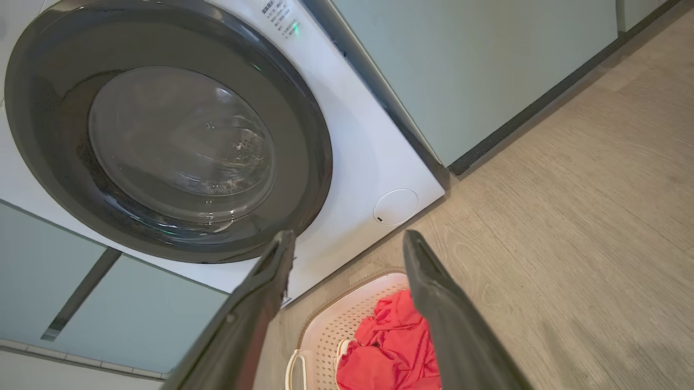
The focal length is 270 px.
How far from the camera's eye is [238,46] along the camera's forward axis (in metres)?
0.354

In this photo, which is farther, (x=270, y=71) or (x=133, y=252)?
(x=133, y=252)

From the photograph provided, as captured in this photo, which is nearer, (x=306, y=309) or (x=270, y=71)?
(x=270, y=71)

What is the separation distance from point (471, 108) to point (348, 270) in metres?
0.502

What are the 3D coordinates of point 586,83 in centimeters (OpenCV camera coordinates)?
(55.4, -25.3, 58.8)

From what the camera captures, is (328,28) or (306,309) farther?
(306,309)

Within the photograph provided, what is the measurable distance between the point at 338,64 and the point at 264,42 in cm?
11.6

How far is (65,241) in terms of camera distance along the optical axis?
52.5cm

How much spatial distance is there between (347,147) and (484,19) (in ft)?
1.032

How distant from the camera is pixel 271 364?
29.36 inches

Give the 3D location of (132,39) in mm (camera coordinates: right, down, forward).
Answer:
(-273, -198, 333)

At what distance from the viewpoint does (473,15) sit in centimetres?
43.1

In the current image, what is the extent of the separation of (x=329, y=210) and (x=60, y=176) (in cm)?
46.7

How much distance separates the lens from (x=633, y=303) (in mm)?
350

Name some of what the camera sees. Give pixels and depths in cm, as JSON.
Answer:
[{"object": "basket", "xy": [347, 319], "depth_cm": 55.0}]

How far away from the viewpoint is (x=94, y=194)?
459 mm

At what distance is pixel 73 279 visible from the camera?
23.38 inches

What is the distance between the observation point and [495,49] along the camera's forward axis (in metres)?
0.471
